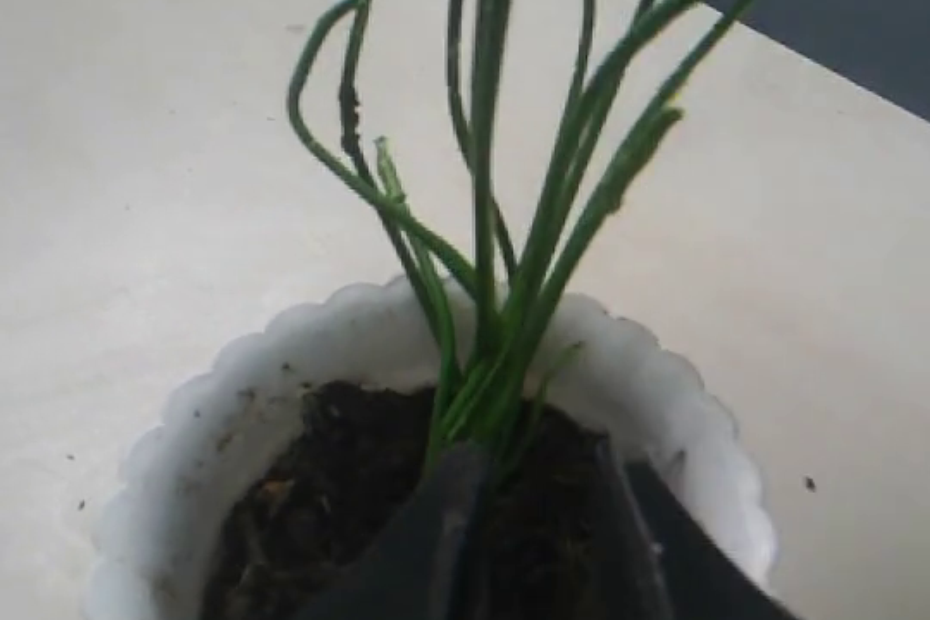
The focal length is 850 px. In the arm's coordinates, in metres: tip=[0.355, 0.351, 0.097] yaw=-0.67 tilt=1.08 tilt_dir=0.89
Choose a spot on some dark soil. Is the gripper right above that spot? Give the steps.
Dark soil: pixel (319, 507)
Where the gripper would land: below the picture
Gap right in the picture ≈ -0.044 m
Gap up in the picture ≈ 0.025 m
Picture right, in the arm's axes = (cos(yaw), sin(yaw)) = (cos(-0.67), sin(-0.67)) = (0.784, -0.621)
Picture up, in the arm's axes = (-sin(yaw), cos(yaw)) = (0.621, 0.784)
Move = gap right * picture right + gap up * picture up = -0.044 * (0.784, -0.621) + 0.025 * (0.621, 0.784) = (-0.019, 0.047) m
New position = tip + move = (0.355, 0.351) + (-0.019, 0.047) = (0.336, 0.398) m
Length of the move = sqrt((-0.019)^2 + 0.047^2) = 0.051 m
Lined up (within 0.02 m)? 0.051 >= 0.02, so no
